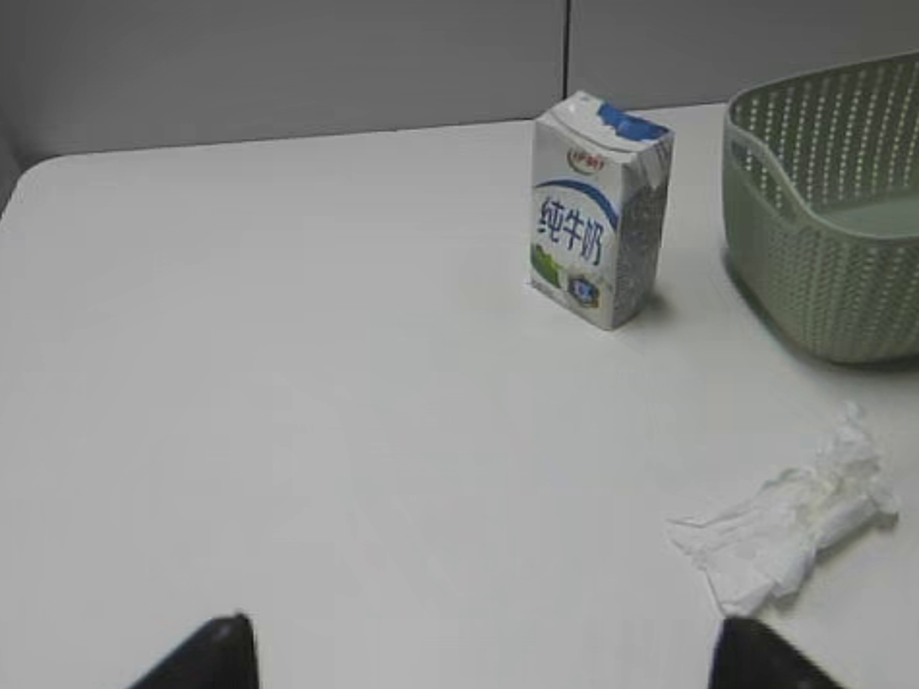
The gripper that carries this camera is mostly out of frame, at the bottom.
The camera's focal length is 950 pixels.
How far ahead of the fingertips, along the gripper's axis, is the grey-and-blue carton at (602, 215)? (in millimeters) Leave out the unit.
372
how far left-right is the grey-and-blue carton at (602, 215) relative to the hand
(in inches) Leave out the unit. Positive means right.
2.6
